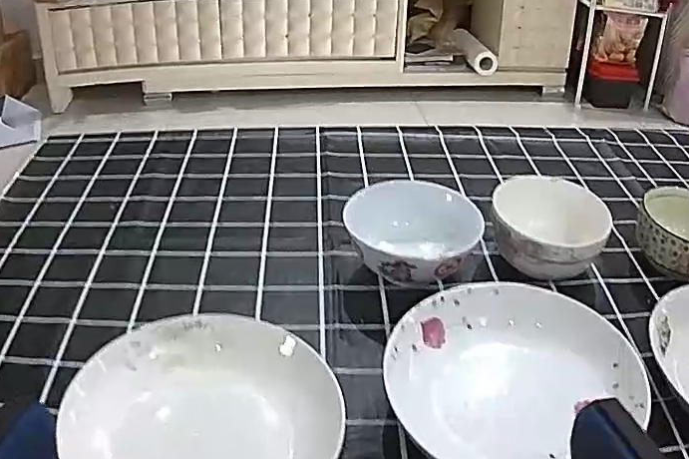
Query: How far into the scene is the black checked table at column 200, row 200, counting from the camera in cm? Write 'NOT_FOUND' for anything that's not in the picture.
Result: about 59.3 cm
Query: At which pixel can you see a larger pink-flowered plate, and how far away, in cm? Write 'NOT_FOUND' for anything that's not in the picture.
Result: column 516, row 387, 38.8 cm
Query: At which pixel can you see a pale blue bowl, and how far away, in cm? Write 'NOT_FOUND' for anything that's not in the picture.
Result: column 412, row 231, 50.8 cm
Query: Point to a cluttered TV cabinet, then give the depth in cm. Write 'NOT_FOUND' for anything that's not in the picture.
Result: column 300, row 28, 171.9 cm
